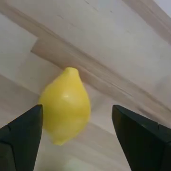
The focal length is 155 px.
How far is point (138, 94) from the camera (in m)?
0.169
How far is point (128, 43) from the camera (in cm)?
15.1
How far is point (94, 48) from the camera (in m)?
0.145
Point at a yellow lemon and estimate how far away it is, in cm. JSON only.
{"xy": [64, 105], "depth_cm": 12.9}
